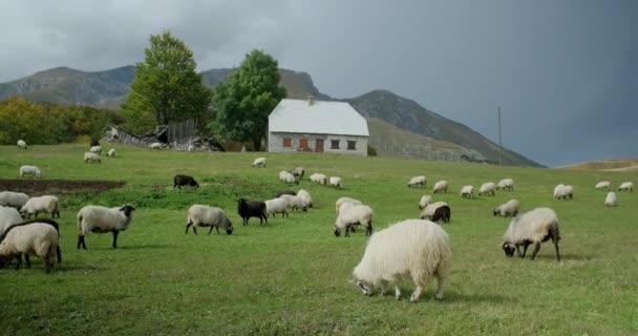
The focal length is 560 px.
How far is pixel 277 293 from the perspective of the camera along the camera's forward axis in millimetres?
11695

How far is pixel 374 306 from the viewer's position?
34.7ft

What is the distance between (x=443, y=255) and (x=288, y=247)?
925cm

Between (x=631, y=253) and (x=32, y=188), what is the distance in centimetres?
3150

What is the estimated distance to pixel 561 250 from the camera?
18.6 meters

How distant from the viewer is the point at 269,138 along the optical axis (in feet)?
242

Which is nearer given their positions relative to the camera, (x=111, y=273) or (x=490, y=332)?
(x=490, y=332)

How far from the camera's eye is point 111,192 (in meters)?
33.3

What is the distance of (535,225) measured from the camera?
1667 centimetres

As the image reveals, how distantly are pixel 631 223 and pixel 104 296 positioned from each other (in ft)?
85.5

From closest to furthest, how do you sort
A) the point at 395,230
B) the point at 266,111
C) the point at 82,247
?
the point at 395,230 → the point at 82,247 → the point at 266,111

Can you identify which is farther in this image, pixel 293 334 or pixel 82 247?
pixel 82 247

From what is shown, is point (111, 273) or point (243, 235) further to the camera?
point (243, 235)

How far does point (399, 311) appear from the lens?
32.9ft

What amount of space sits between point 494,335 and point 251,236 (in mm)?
15201

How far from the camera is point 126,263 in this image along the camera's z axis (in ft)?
51.0

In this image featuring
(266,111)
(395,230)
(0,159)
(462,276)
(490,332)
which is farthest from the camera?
(266,111)

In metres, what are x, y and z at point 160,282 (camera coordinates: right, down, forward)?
(-3.64, 2.63, 12.80)

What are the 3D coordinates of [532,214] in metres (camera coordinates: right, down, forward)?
(6.54, 1.43, 17.14)

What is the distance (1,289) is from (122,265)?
3.64m

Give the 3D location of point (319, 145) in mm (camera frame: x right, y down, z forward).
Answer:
(69, -2982, 73938)

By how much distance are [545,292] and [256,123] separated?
69.2 m

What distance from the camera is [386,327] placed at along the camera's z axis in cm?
907
